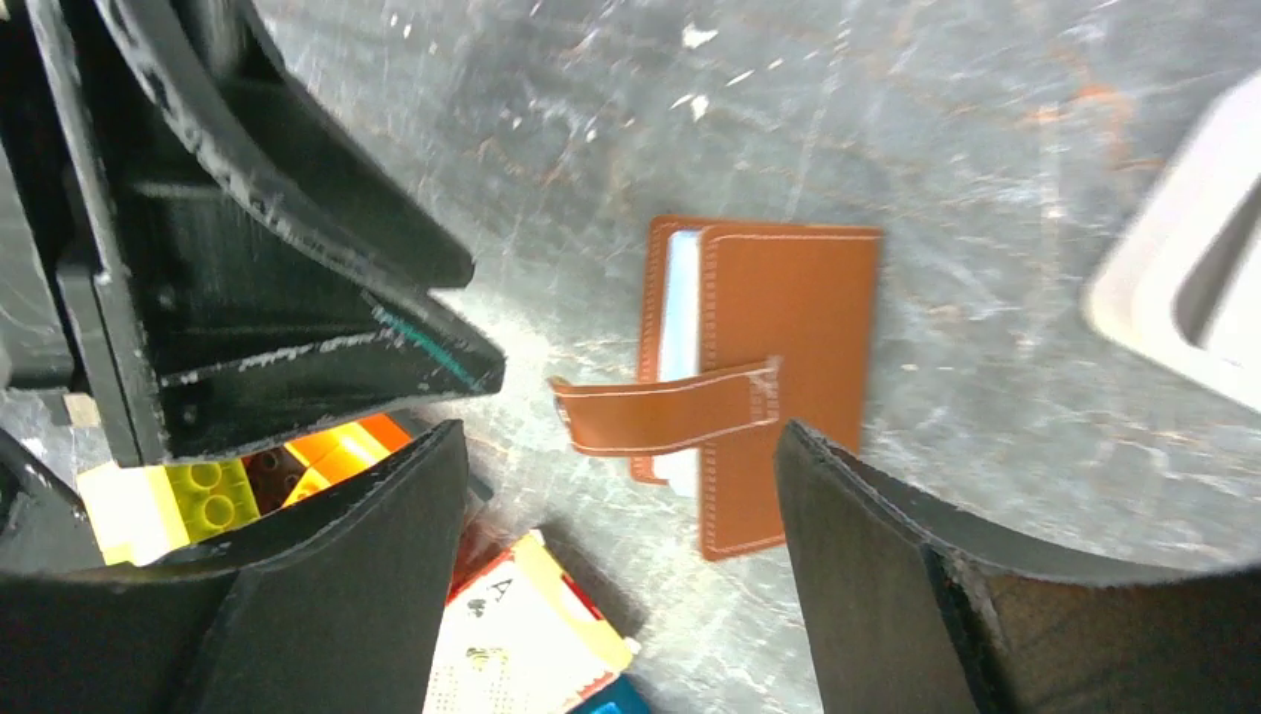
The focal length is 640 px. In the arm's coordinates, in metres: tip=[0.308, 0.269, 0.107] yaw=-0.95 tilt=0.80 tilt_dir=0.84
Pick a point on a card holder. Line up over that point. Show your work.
Card holder: pixel (759, 289)
Spot straight below the gripper: (646, 405)
Offset right in the image ≈ 0.030 m
Offset up in the image ≈ 0.033 m
Image right, in the arm's axes = (cos(yaw), sin(yaw)) = (cos(-0.95), sin(-0.95)) = (0.582, -0.813)
Image up, in the arm's axes = (-sin(yaw), cos(yaw)) = (0.813, 0.582)
Move = offset right * image right + offset up * image up = 0.030 * (0.582, -0.813) + 0.033 * (0.813, 0.582) = (0.044, -0.005) m
Goal = tip + move = (0.308, 0.269) + (0.044, -0.005) = (0.352, 0.264) m
Length of the move = sqrt(0.044^2 + (-0.005)^2) = 0.044 m
Lined up already (within 0.02 m)? 0.044 >= 0.02, so no
